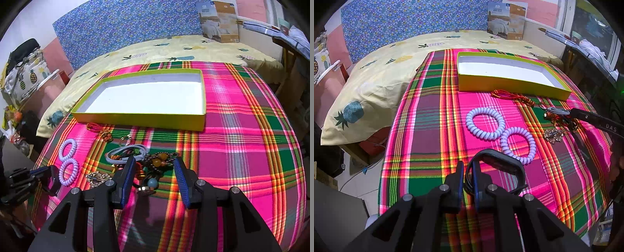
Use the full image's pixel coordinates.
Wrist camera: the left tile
- shallower of the empty yellow-green box at (x=135, y=118) and the point at (x=127, y=70): The empty yellow-green box at (x=135, y=118)
- camera-to-plaid cloth at (x=242, y=145) distance: 134 millimetres
- greater camera distance (the point at (x=117, y=73), the point at (x=192, y=79)): The point at (x=117, y=73)
